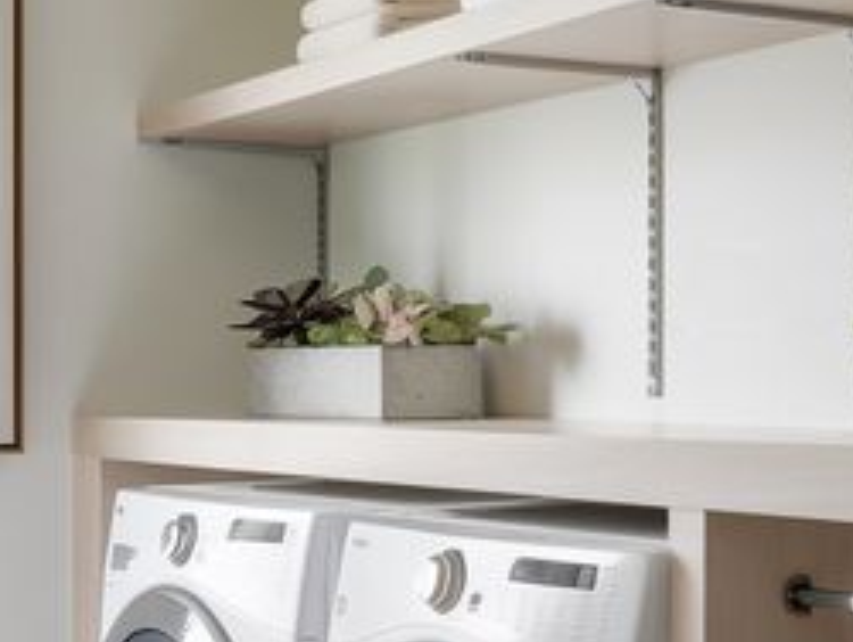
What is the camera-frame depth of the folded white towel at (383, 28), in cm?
311.5
